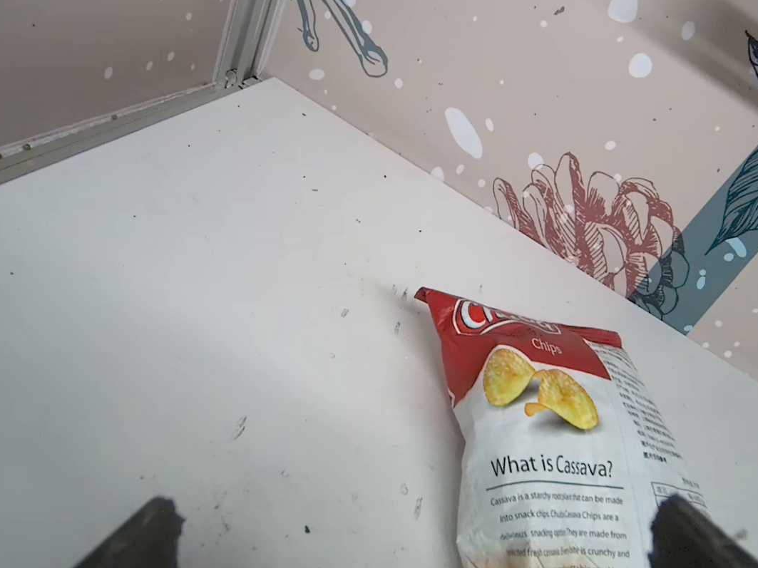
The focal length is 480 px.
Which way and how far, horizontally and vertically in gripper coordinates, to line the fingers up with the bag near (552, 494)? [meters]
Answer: 0.067 meters to the right / 0.110 meters down
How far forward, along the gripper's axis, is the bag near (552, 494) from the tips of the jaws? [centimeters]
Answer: approximately 8.9 centimeters
